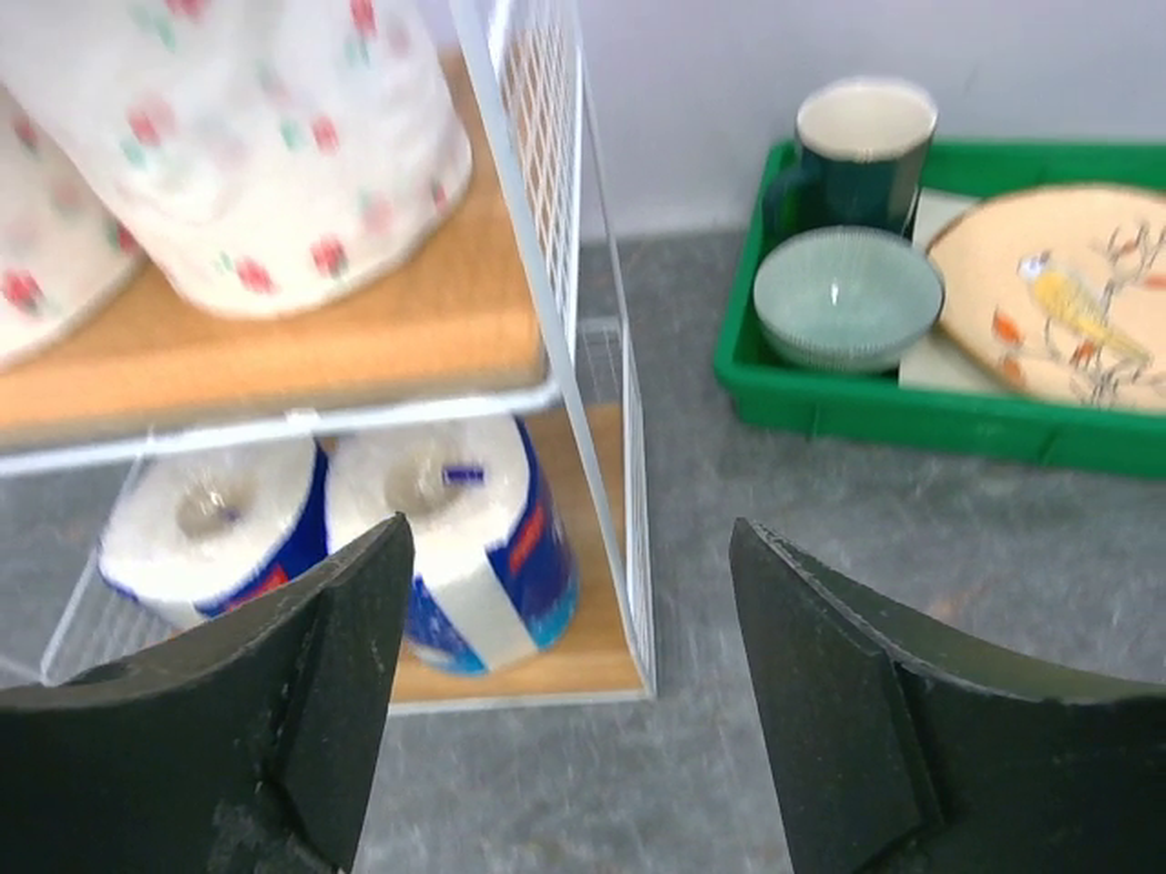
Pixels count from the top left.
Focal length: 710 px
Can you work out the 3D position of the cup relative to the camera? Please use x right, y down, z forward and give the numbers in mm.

(184, -201, 458)

